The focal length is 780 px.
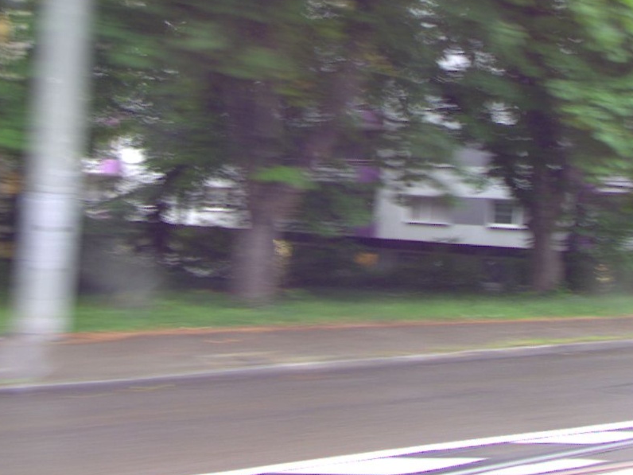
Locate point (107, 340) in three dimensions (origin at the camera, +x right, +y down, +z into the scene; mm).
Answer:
(-2853, 1346, 10448)

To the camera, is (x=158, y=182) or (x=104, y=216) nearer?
(x=104, y=216)

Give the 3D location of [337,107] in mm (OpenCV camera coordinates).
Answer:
(364, -2329, 14747)

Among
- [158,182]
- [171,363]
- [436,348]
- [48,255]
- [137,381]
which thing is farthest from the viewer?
[158,182]

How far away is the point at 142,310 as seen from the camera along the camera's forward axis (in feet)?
41.2

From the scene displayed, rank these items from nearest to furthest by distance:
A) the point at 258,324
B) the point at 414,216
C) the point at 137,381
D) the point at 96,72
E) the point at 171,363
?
the point at 137,381
the point at 171,363
the point at 258,324
the point at 96,72
the point at 414,216

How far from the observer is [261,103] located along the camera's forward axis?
43.1 ft

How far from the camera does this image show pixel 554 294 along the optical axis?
21.5 meters

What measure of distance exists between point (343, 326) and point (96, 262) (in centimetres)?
932

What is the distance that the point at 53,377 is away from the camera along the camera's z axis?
8.35 m

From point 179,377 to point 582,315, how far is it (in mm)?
10397

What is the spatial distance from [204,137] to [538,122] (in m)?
9.46

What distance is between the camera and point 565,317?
16.3m

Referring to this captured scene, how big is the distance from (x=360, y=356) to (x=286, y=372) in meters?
1.66

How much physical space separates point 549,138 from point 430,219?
17399 millimetres

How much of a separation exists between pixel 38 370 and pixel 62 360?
60cm

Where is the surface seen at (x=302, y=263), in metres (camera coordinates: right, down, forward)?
(-0.59, 0.99, 30.30)

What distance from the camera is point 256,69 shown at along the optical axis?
12.7 metres

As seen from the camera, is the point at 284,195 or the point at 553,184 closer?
the point at 284,195

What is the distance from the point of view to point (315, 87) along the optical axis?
18392 millimetres

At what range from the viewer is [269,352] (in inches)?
407

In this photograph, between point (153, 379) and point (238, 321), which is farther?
point (238, 321)

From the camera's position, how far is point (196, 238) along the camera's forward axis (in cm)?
3497
